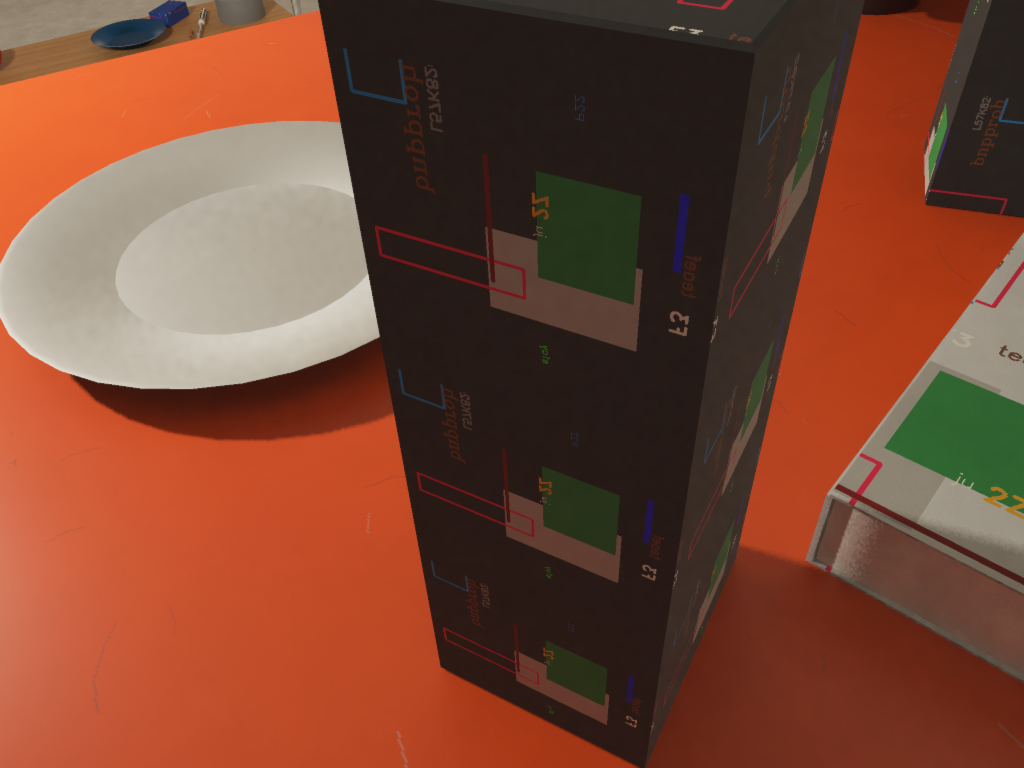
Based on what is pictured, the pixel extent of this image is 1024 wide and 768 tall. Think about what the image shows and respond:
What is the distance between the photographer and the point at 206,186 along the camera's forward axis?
1.536 feet

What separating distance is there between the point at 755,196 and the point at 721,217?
14mm

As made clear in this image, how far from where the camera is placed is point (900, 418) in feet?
0.935

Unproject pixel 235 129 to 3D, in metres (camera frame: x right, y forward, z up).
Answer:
(-0.156, 0.493, 0.144)

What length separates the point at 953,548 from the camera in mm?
247

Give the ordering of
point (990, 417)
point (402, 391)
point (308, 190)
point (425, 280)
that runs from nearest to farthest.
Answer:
point (425, 280) → point (402, 391) → point (990, 417) → point (308, 190)

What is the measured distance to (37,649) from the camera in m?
0.274

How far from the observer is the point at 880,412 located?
0.335m

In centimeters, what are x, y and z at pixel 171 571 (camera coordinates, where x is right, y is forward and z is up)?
(-11.5, 29.4, -6.3)

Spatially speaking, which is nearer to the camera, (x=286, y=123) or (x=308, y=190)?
(x=308, y=190)

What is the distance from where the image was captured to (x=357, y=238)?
16.92 inches

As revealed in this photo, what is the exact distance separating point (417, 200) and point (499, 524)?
0.081m

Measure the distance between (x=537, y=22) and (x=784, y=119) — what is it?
42 mm

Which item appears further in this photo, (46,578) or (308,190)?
(308,190)

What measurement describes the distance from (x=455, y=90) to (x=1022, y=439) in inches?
9.20

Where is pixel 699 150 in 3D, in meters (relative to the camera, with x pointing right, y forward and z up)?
(0.025, 0.115, 0.031)

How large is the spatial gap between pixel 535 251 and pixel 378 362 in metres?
0.236

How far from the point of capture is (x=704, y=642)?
10.51 inches

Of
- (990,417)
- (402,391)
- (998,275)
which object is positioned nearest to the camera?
(402,391)

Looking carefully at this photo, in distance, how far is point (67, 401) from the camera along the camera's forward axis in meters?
0.357

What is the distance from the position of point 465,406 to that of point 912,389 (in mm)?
188

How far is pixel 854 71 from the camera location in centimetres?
55.5
